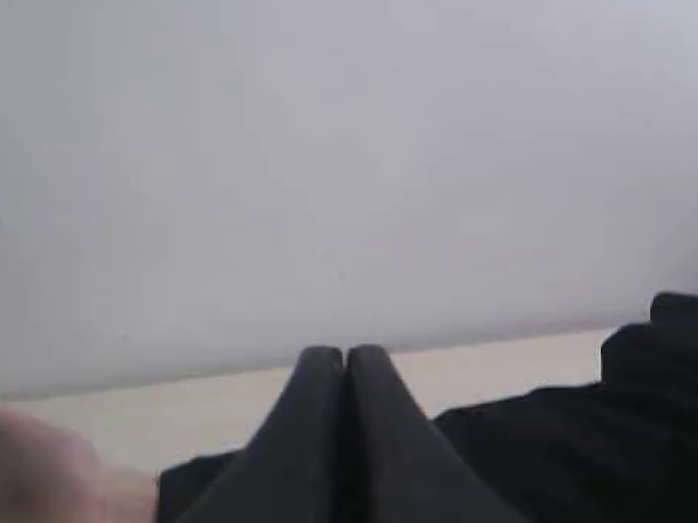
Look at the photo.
Input: The surface at column 233, row 308 or the surface at column 153, row 431, which one's closer?
Output: The surface at column 153, row 431
Input: Who is nearer to the camera, the surface at column 695, row 178 or the surface at column 383, row 38?
Output: The surface at column 383, row 38
Input: Which one's nearer, the surface at column 120, row 299 or the surface at column 48, row 8?
Output: The surface at column 48, row 8
Input: Tell me the distance from the viewpoint to the surface at column 141, row 244. Roughly is fine. Say it as you would aloud.
Output: Sixty-seven centimetres
Input: How far is the surface at column 695, row 178 to the surface at column 48, row 8? Roughly is fine. Say it as you would aloud.
Output: Sixty-three centimetres
